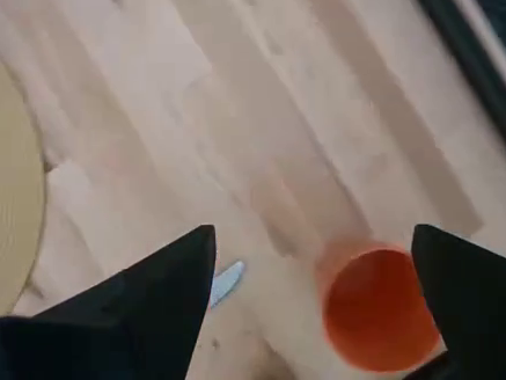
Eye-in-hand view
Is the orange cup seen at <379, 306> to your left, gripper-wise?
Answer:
no
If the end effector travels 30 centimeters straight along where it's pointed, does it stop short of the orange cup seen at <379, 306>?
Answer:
no
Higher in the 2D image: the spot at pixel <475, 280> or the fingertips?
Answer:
the fingertips
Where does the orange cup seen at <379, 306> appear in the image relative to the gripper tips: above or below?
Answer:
below
